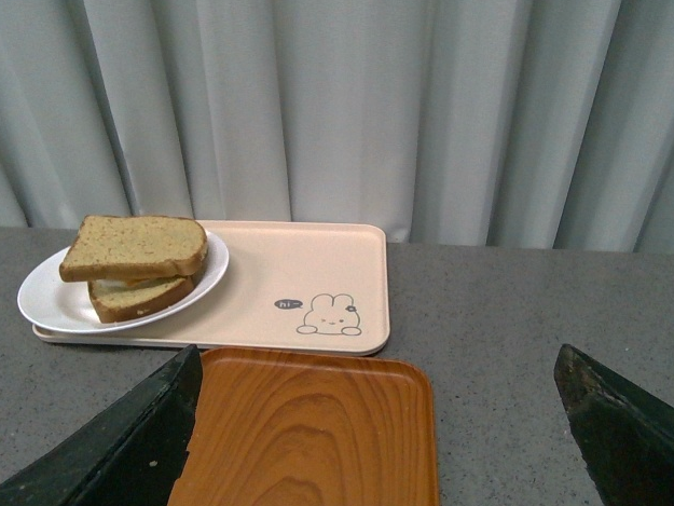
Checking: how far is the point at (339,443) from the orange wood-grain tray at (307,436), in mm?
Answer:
approx. 26 mm
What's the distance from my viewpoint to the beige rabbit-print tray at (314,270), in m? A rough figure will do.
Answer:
approx. 0.56 m
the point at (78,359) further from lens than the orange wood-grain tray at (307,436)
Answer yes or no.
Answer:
yes
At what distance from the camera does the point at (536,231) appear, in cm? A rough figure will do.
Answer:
approx. 61 cm
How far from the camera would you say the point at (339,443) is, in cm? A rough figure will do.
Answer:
approx. 34 cm
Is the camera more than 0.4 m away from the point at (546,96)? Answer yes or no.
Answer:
yes
